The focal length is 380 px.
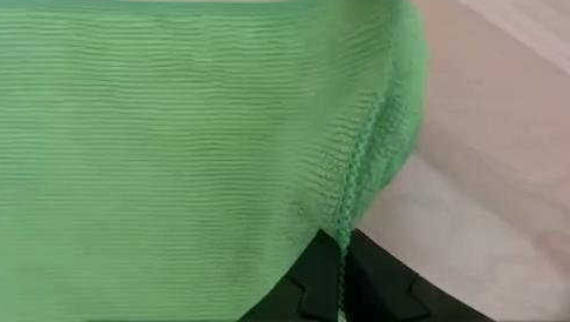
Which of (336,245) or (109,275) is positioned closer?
(336,245)

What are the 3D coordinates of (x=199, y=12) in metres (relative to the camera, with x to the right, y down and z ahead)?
(-0.033, -0.058, 0.153)

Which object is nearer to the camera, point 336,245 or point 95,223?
point 336,245

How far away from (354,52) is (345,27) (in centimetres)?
1.2

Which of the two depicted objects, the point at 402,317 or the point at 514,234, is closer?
the point at 402,317

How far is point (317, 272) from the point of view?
0.075 m

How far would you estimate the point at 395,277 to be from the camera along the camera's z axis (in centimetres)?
7.1

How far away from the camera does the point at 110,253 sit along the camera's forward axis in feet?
0.517

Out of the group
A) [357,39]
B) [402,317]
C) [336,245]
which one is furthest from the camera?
[357,39]

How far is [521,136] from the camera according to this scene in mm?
162

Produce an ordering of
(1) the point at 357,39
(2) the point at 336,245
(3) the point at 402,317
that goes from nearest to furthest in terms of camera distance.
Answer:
(3) the point at 402,317
(2) the point at 336,245
(1) the point at 357,39

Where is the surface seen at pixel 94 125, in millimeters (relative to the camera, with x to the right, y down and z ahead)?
(-76, -14, 154)

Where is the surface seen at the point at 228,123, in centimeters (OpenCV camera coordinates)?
(-2.3, -1.5, 15.6)

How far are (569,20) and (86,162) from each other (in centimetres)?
21.1

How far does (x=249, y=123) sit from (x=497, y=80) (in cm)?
10.8

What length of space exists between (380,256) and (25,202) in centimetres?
14.5

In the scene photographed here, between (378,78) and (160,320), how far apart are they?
0.133 meters

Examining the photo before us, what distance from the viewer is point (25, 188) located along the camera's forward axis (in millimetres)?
155

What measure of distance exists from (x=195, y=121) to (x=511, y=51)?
0.448 feet

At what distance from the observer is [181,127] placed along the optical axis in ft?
0.508

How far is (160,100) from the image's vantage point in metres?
0.154

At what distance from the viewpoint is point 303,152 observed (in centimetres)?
15.3

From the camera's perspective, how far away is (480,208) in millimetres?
164
